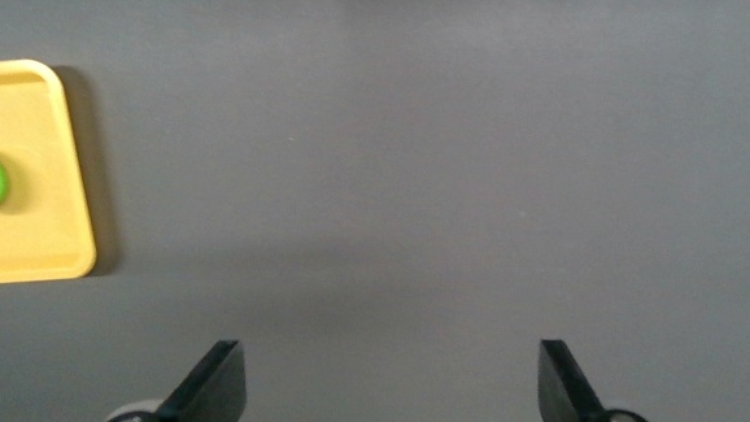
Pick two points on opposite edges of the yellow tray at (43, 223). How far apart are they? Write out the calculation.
Real size ≈ 25.8 cm
Edges: (46, 66), (46, 279)
Size in the image = 279 - 66 = 213 px
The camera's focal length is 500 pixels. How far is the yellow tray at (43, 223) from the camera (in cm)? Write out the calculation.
Distance from the camera = focal length × real size / size in the image = 500 × 25.8 / 213 = 60.6 cm
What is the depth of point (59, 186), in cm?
61.4
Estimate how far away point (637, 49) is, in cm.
56.1
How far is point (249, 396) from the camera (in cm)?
65.6
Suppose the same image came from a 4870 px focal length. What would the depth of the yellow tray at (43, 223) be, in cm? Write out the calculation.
Distance from the camera = focal length × real size / size in the image = 4870 × 25.8 / 213 = 589.9 cm
